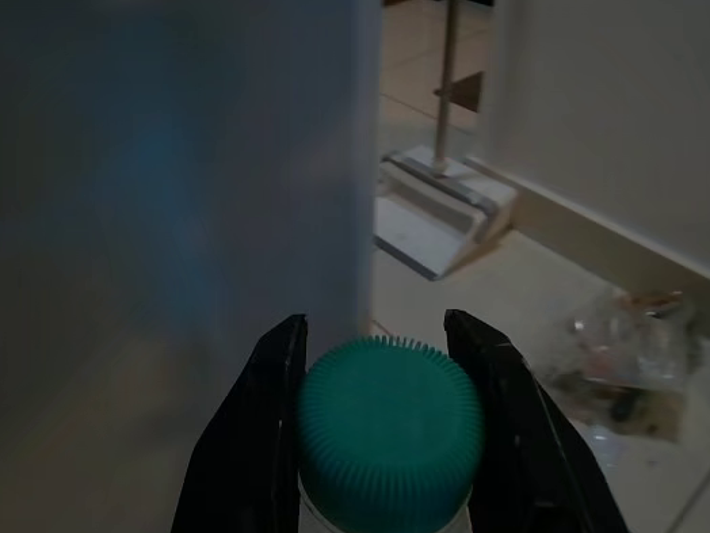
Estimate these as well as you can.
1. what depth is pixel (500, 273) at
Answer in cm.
Around 85.9 cm
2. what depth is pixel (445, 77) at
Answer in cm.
Around 79.0 cm
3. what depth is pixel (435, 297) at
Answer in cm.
Around 82.1 cm
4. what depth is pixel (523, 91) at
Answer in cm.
Around 81.9 cm
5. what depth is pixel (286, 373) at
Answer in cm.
Around 8.1 cm
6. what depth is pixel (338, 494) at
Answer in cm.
Around 7.1 cm
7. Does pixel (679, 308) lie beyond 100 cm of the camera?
No
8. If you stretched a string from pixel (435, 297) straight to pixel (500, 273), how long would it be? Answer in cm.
Around 11.9 cm
